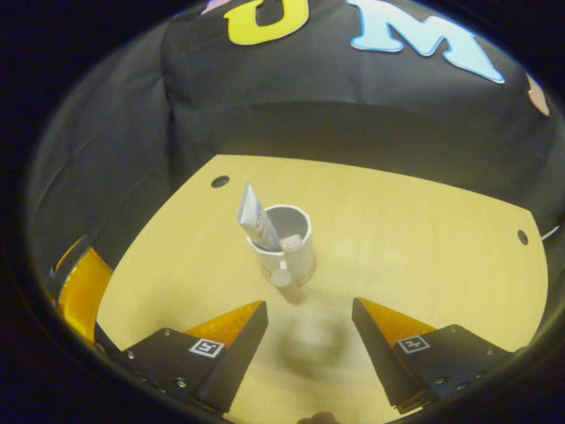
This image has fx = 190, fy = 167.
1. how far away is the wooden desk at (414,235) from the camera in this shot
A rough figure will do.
Around 12in
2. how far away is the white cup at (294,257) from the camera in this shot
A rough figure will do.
Around 8in
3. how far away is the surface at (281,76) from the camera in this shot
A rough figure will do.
Around 15in
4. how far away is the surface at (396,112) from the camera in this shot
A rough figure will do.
Around 12in
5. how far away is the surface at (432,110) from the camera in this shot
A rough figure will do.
Around 10in
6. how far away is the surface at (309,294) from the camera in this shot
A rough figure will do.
Around 10in
